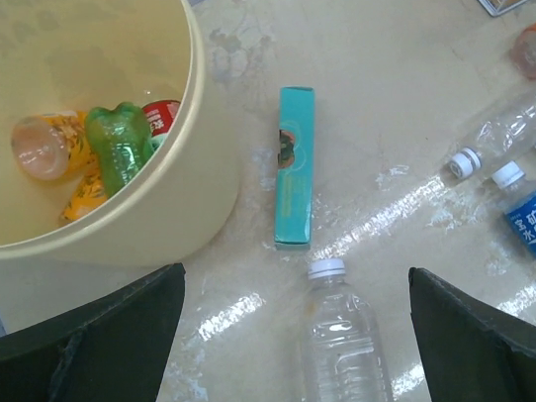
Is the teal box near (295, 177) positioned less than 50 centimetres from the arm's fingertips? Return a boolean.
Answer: true
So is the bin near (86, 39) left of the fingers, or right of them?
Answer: left
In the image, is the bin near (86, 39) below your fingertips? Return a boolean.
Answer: false
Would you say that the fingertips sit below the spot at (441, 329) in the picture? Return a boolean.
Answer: false
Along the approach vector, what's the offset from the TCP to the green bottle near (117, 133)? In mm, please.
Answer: 221 millimetres
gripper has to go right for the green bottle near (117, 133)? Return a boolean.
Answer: false
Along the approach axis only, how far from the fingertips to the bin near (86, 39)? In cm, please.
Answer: 29.2 centimetres
